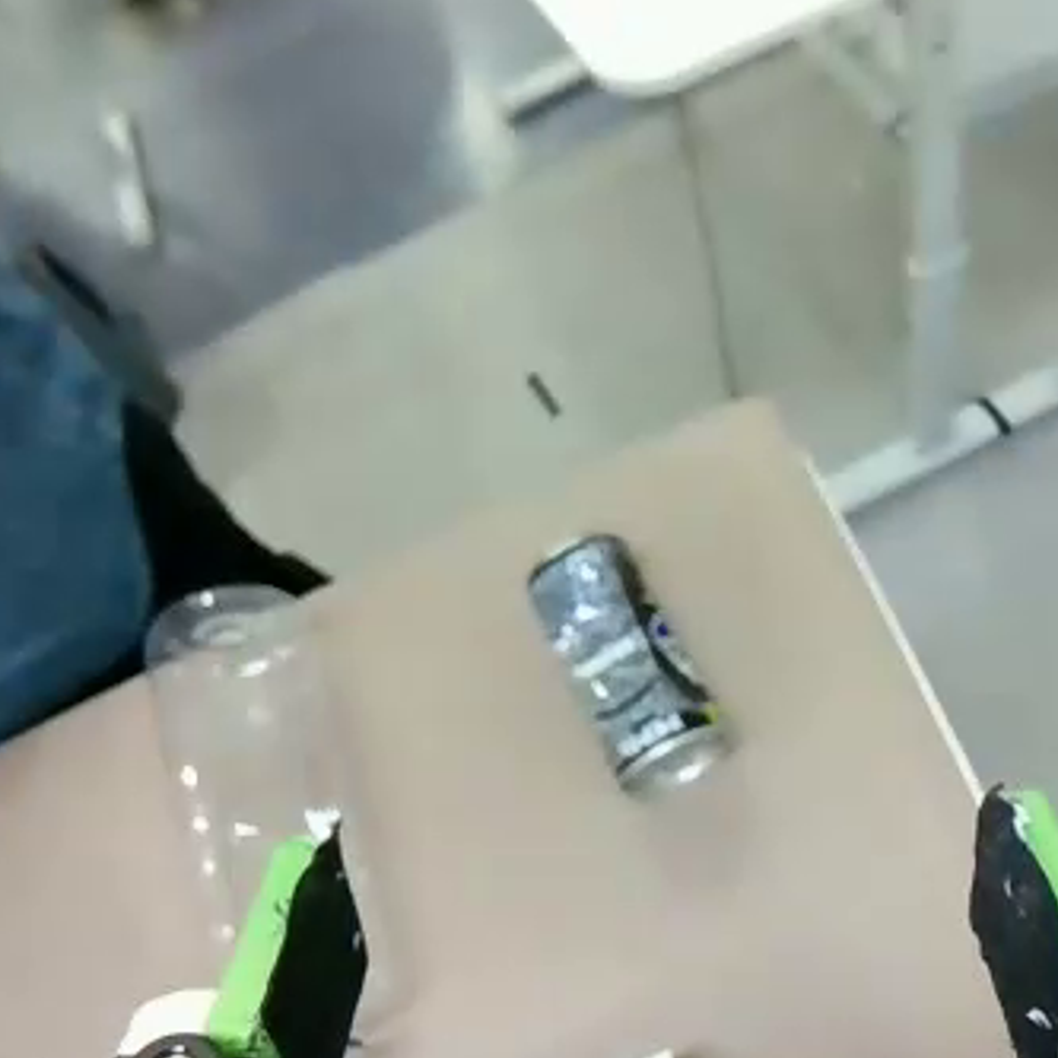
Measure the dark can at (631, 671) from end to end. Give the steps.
Actual span ~ 11.6 cm
Endpoints: (566, 545), (686, 779)
Apparent span = sqrt((686 - 566)**2 + (779 - 545)**2) = 263 px
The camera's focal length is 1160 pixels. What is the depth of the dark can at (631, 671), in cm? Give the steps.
Distance from the camera = focal length * actual span / apparent span = 1160 * 11.6 / 263 = 51.2 cm
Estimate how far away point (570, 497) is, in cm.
58.1
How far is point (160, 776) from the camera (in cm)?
57.1
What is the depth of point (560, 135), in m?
1.864
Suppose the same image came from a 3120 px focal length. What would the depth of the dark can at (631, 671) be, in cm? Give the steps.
Distance from the camera = focal length * actual span / apparent span = 3120 * 11.6 / 263 = 137.6 cm
